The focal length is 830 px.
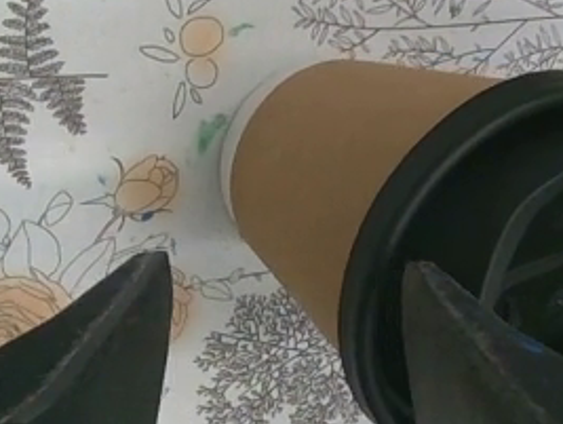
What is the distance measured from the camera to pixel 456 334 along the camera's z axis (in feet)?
0.34

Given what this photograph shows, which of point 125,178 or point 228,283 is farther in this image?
point 228,283

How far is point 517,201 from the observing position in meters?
0.15

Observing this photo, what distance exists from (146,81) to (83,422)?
0.14 m

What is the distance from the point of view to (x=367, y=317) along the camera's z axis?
0.16 meters

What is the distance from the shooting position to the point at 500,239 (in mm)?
146

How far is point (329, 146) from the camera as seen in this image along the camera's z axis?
0.18 m

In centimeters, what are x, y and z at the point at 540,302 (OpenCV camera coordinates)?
(5.1, 1.8, 16.3)

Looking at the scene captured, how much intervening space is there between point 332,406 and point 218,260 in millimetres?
80

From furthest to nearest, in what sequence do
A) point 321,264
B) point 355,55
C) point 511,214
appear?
1. point 355,55
2. point 321,264
3. point 511,214

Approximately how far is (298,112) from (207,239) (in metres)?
0.06

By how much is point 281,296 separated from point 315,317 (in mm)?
81

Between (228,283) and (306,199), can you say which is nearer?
(306,199)

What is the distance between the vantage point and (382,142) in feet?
0.55

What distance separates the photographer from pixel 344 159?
0.18 m

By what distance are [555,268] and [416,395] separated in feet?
0.16

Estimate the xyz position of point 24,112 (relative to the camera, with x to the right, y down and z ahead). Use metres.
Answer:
(-0.064, -0.025, 0.206)

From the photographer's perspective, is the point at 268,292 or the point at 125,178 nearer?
the point at 125,178

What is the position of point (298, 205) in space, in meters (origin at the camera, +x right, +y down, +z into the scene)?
(0.004, -0.002, 0.190)

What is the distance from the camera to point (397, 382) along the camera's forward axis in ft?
0.54

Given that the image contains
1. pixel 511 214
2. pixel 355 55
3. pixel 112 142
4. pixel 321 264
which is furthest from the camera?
pixel 355 55

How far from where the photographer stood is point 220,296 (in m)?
0.26

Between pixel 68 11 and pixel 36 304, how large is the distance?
80 millimetres
